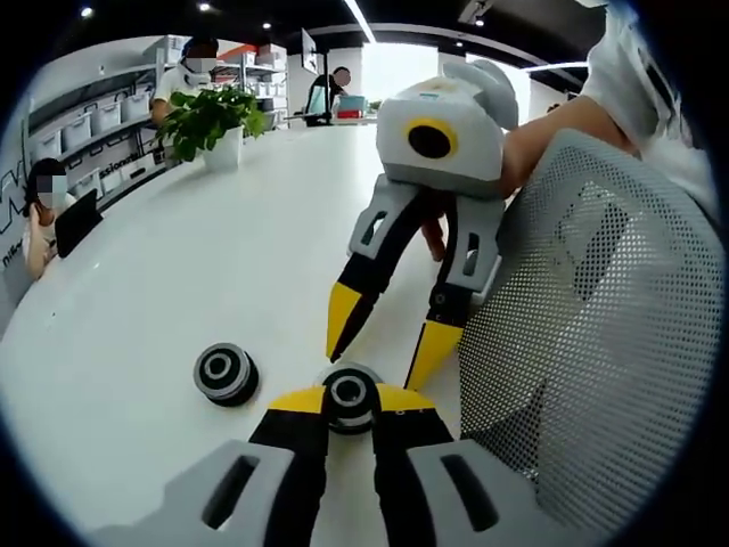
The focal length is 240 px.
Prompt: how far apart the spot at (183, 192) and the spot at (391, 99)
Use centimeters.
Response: roughly 62.8 cm

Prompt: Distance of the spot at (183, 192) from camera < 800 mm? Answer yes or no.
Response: yes

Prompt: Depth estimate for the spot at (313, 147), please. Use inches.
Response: roughly 29.8 in

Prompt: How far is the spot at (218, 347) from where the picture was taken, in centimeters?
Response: roughly 14.0 cm

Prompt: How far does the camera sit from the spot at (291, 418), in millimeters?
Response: roughly 74 mm

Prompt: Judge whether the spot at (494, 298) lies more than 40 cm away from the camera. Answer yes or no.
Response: no

